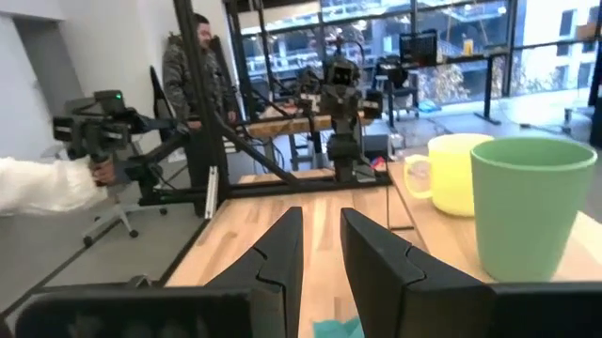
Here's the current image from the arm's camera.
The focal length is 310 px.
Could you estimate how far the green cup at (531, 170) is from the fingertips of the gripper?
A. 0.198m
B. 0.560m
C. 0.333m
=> A
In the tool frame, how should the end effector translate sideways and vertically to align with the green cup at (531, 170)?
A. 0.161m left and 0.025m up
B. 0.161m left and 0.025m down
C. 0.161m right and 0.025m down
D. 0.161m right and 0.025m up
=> C
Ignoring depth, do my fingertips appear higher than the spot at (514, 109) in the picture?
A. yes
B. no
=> B
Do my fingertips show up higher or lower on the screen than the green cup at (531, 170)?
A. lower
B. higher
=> A
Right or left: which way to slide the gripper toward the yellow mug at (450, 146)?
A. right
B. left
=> A
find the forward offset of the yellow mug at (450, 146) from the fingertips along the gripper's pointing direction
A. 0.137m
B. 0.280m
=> B
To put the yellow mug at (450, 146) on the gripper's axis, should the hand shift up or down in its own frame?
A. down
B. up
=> A
